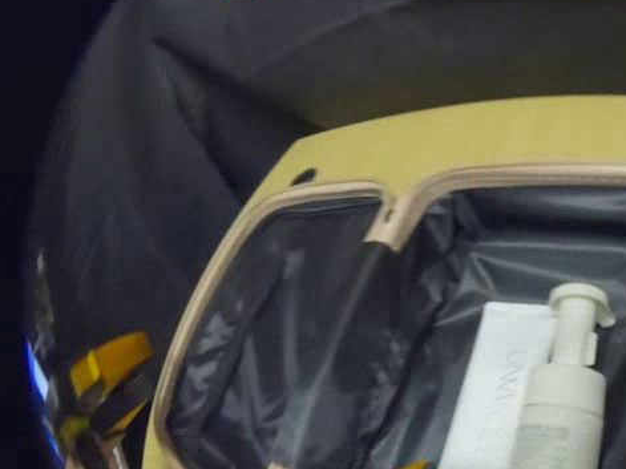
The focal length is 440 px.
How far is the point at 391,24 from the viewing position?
1.849 ft

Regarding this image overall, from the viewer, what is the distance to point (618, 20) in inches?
16.04

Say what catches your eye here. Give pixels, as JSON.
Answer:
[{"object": "tube", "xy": [489, 423]}]

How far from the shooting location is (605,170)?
249 millimetres

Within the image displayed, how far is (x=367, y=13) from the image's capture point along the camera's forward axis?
56.5cm

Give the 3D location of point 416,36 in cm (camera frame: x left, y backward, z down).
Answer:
(-10.7, -56.3, -32.3)

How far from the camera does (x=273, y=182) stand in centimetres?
63.4

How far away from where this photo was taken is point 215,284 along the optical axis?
475 millimetres

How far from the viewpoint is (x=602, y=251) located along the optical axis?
0.881 ft

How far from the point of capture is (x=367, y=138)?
62.4cm
